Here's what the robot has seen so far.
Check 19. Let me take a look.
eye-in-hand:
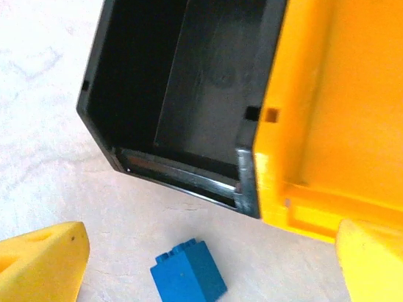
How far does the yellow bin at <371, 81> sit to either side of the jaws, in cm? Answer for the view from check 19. Right 10.2 cm
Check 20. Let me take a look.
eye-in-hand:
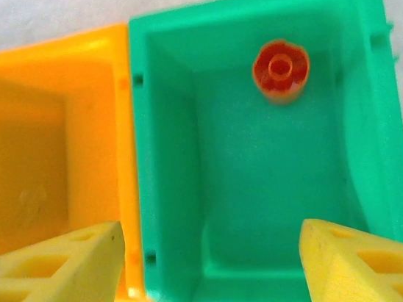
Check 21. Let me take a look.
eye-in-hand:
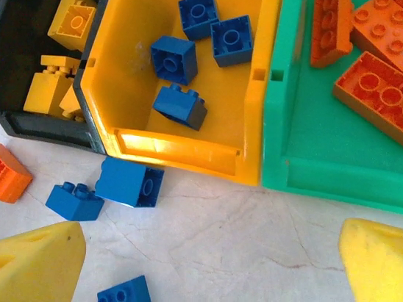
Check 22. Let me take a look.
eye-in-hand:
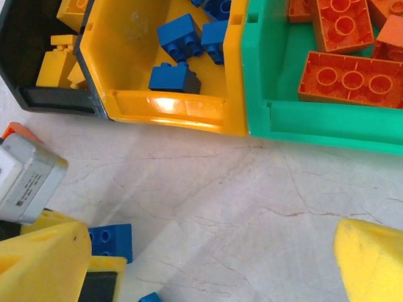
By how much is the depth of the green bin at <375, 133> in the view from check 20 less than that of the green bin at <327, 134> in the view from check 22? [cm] 5.0 cm
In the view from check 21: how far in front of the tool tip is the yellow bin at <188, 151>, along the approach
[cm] 10.1 cm
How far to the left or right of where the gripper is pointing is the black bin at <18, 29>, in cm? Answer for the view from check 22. Left 18.1 cm
